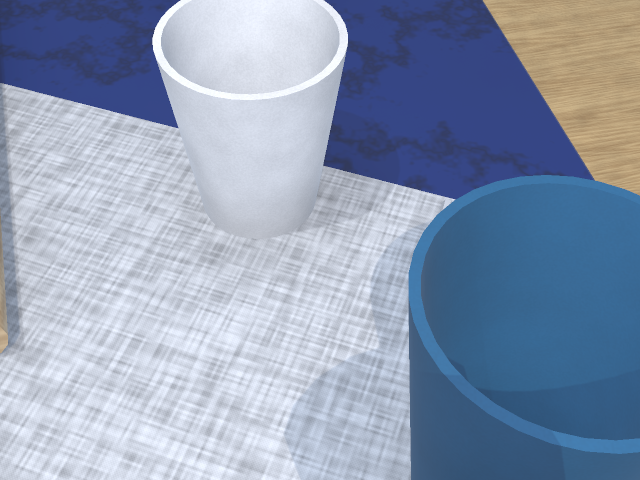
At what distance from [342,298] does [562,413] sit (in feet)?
0.32

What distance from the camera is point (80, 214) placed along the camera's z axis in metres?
0.36

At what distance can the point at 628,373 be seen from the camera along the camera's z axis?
243 mm

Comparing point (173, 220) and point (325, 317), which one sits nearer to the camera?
point (325, 317)

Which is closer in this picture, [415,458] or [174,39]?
[415,458]

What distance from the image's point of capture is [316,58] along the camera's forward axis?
0.34 metres

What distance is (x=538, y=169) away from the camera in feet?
1.27

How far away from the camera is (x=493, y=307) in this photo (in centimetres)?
25.3

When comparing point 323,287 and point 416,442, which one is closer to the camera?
point 416,442

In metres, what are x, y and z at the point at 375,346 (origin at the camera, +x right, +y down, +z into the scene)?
(0.021, 0.040, 0.323)

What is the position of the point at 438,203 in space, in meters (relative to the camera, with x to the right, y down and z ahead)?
(0.052, -0.016, 0.371)

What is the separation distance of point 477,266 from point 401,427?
0.09 metres

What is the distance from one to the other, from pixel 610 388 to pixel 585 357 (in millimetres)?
11

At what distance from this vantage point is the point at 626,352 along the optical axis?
24.2cm

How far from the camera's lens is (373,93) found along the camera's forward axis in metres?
0.42

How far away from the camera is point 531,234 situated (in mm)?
233

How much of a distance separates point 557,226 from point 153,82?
253mm
